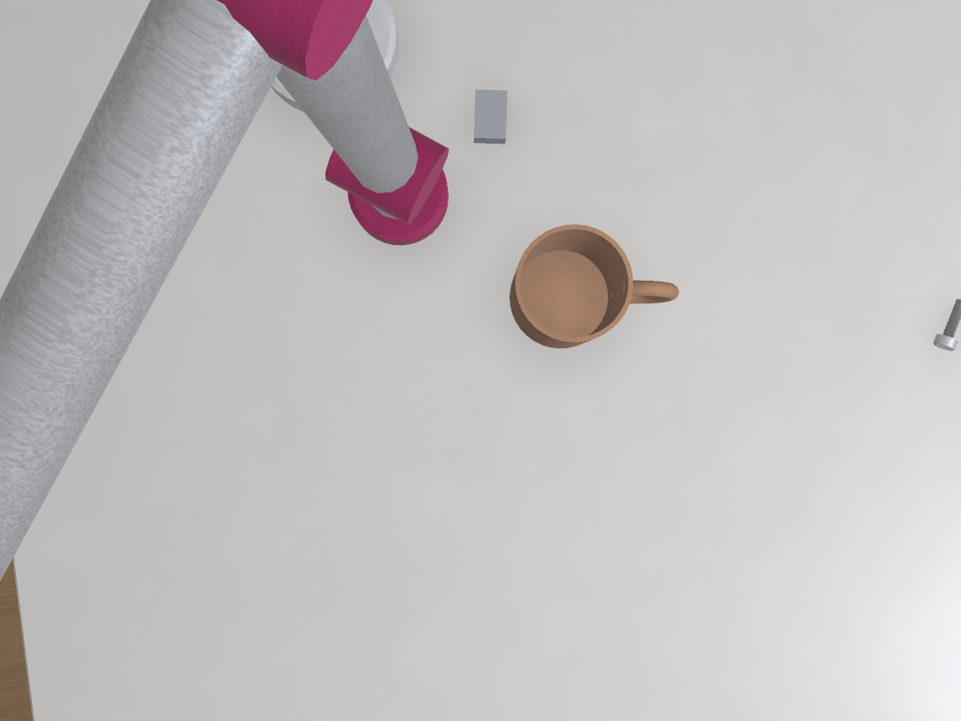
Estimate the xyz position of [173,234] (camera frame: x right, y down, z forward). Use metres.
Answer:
(-0.091, -0.037, 0.346)

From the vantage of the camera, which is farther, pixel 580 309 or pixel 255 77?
pixel 580 309

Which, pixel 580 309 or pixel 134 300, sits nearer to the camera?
pixel 134 300

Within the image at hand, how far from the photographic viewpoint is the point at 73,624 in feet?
2.73

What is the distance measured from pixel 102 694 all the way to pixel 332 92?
0.57 metres

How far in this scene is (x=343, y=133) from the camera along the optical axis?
1.664ft

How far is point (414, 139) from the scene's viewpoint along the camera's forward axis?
2.286 ft

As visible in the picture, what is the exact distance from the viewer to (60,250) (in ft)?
1.12

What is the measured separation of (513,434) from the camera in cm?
83.8

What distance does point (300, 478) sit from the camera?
2.745 feet

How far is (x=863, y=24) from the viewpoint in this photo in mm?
847

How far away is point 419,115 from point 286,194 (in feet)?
0.37

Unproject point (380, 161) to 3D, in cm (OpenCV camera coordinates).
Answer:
(-5.0, -10.1, 59.0)

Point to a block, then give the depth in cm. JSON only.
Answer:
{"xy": [490, 116], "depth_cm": 82.6}

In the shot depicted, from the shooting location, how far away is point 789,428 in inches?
33.06

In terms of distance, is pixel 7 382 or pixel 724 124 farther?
pixel 724 124

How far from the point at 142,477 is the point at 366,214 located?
248 mm
